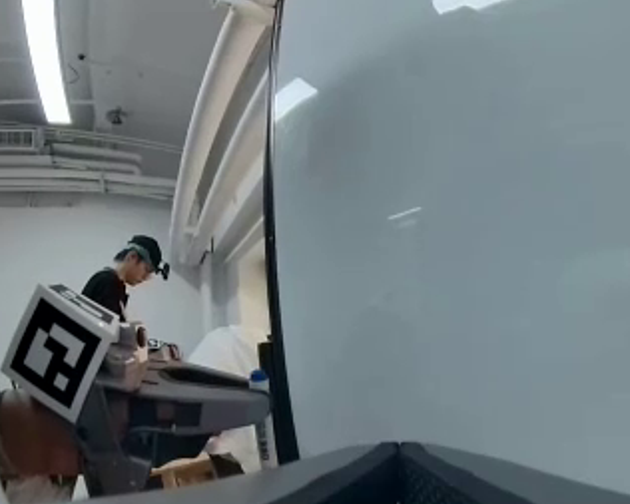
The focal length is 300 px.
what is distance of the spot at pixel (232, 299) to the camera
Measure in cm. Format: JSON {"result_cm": 271.2}
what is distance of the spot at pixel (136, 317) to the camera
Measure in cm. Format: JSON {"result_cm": 295.7}
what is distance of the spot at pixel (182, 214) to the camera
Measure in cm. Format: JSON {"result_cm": 221.6}
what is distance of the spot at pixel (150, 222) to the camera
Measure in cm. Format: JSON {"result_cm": 320.9}
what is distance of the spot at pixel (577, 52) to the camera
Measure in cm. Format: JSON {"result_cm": 11.8}
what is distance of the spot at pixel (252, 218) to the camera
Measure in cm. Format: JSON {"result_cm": 224.2}
